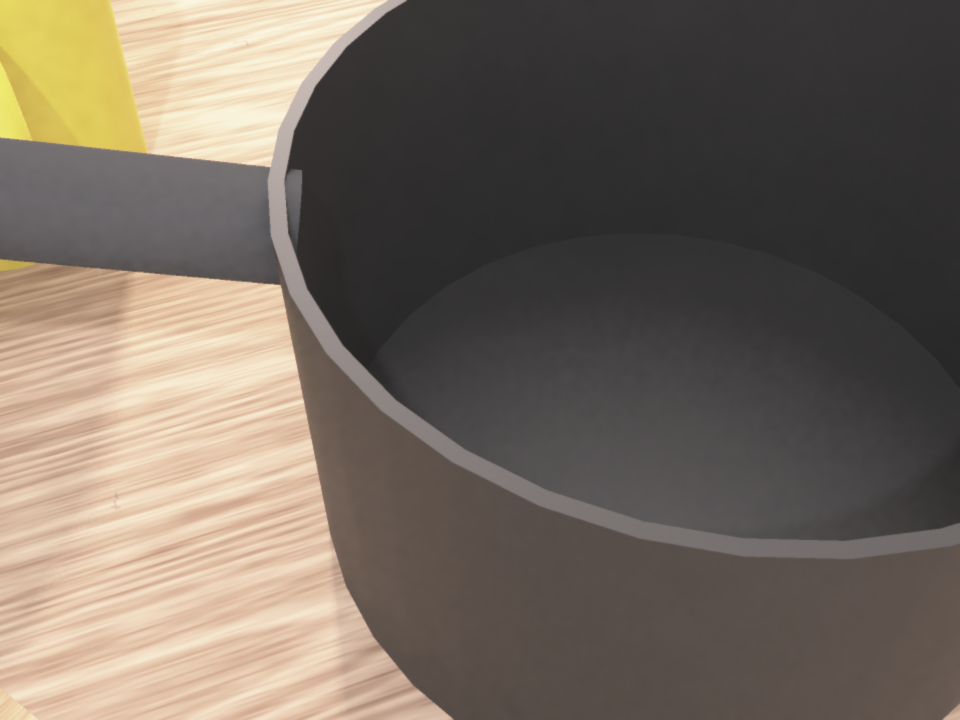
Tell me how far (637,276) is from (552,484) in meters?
0.074

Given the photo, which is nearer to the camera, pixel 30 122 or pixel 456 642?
pixel 456 642

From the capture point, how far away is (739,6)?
0.294 meters

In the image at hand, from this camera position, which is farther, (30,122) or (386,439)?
(30,122)

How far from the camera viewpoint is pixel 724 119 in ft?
1.041

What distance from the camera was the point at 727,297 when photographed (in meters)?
0.332

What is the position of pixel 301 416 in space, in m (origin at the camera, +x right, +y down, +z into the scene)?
(-0.045, 0.014, 0.309)

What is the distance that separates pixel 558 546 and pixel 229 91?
0.259 m

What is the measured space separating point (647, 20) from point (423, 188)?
6.8 centimetres

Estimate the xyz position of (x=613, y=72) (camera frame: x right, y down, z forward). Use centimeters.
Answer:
(3.3, -7.2, 30.8)

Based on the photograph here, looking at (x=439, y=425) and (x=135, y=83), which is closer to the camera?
(x=439, y=425)

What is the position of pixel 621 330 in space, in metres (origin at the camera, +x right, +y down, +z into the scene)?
(0.037, -0.008, 0.324)

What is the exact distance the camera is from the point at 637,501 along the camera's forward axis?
0.288m

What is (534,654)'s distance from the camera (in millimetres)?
213

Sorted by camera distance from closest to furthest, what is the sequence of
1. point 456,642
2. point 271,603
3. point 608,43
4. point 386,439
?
point 386,439 < point 456,642 < point 271,603 < point 608,43

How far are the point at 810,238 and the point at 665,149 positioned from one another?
4.7 cm

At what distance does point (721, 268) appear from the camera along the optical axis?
0.340 metres

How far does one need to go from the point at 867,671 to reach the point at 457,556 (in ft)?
0.231

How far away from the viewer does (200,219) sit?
0.719ft

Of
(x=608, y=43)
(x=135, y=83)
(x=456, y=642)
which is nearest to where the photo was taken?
(x=456, y=642)

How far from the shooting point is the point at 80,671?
263 mm

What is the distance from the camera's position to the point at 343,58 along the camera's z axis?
25.1cm

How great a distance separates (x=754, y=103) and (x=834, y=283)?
57 mm
